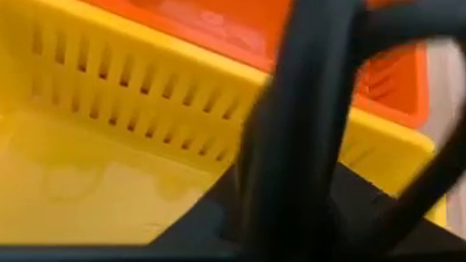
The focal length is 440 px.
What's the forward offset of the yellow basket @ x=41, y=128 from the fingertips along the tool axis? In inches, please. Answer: Approximately 2 in
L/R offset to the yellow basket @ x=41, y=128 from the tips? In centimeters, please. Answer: Left 8 cm
